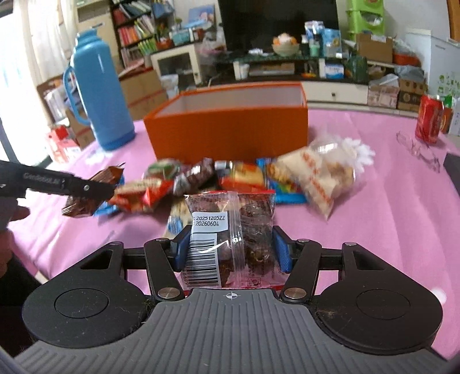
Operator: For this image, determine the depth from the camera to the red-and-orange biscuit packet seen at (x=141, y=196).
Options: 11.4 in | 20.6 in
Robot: 11.4 in
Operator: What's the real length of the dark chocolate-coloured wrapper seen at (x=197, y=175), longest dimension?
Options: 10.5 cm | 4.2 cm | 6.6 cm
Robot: 6.6 cm
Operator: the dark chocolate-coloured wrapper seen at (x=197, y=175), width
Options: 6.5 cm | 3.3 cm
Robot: 3.3 cm
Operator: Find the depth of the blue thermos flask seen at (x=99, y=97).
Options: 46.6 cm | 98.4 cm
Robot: 46.6 cm
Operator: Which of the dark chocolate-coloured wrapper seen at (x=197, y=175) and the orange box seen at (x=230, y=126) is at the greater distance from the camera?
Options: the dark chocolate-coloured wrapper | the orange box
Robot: the orange box
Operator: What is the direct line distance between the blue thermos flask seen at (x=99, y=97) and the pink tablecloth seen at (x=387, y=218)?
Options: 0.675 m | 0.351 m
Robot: 0.675 m
